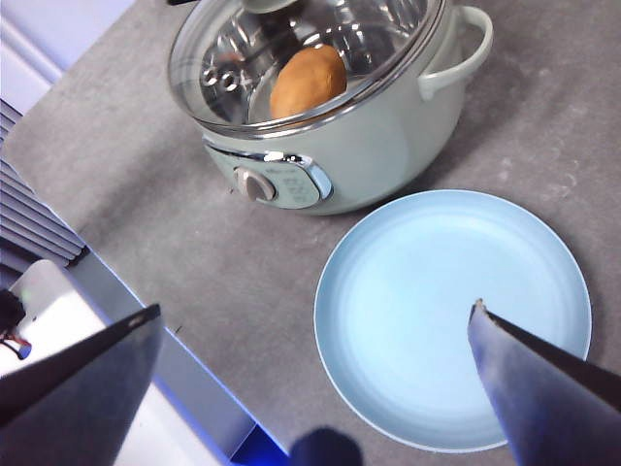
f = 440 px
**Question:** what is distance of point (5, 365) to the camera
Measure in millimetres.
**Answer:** 500 millimetres

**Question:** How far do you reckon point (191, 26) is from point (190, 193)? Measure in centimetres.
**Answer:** 18 centimetres

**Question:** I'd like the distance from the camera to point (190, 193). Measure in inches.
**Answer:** 20 inches

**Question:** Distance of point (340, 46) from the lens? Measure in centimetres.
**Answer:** 45 centimetres

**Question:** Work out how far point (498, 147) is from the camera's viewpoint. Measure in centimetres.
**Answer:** 40 centimetres

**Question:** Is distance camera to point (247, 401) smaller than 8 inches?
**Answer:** no

